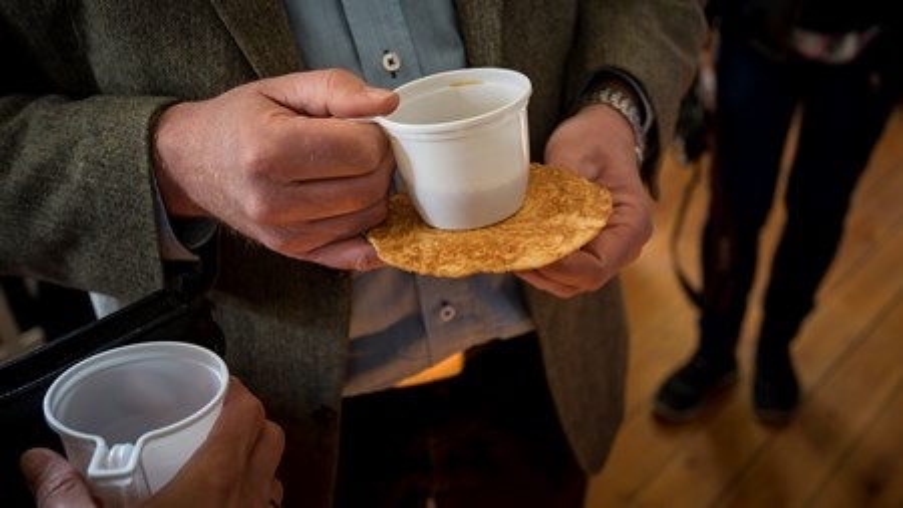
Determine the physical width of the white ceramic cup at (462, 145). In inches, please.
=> 3.2in
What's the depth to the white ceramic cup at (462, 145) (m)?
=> 0.609m
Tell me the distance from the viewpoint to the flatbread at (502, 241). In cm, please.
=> 63.7cm
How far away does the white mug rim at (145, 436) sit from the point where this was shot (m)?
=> 0.542m
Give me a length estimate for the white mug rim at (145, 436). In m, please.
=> 0.087m
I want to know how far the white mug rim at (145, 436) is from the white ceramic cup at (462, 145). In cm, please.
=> 20.3cm
